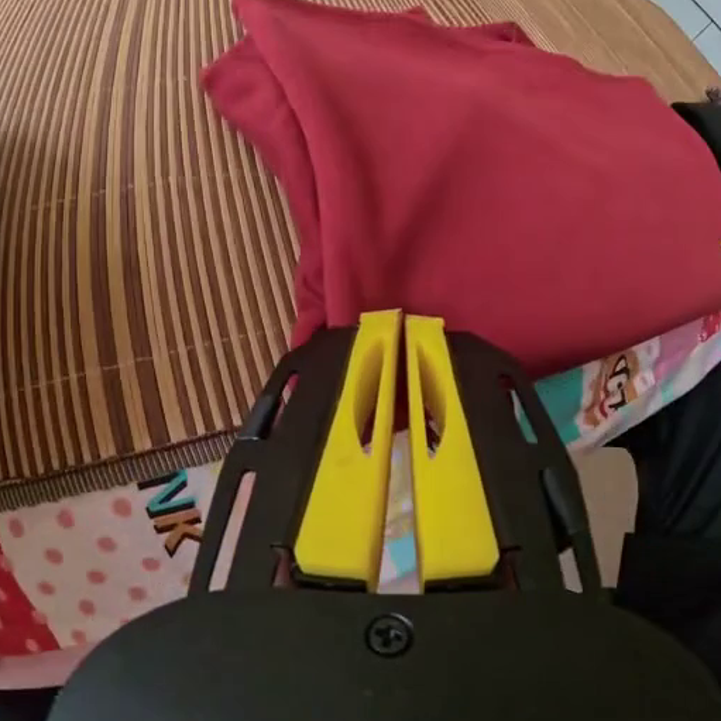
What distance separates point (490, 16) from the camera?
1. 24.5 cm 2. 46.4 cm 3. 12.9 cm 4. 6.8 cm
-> 2.
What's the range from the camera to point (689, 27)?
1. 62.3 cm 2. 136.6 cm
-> 2.
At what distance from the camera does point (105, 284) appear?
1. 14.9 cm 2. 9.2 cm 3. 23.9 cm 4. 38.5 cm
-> 3.
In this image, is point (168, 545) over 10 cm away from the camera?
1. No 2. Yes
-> 2.
